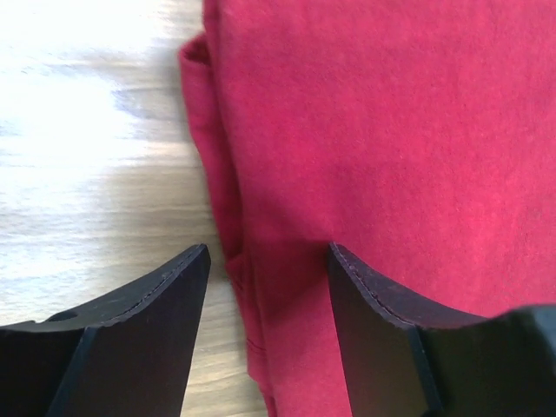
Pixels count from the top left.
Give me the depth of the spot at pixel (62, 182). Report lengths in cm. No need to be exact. 13
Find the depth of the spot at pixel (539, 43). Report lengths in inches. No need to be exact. 6
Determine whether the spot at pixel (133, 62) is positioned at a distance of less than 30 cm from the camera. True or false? true
